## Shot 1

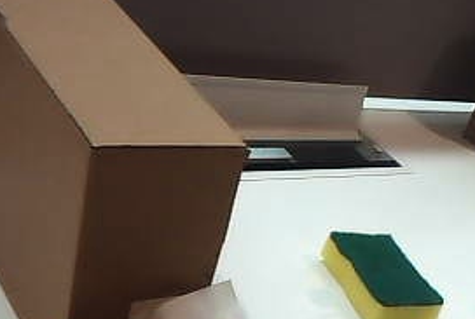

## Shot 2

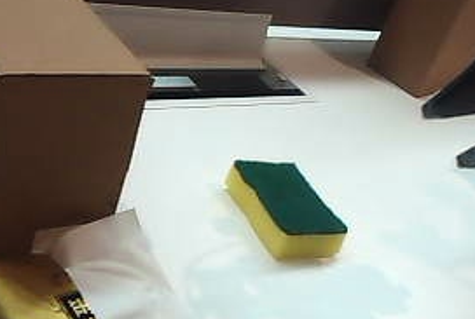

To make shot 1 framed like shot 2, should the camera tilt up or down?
down
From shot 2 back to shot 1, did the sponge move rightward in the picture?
yes
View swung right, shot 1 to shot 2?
yes
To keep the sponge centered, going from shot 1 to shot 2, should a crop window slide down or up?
up
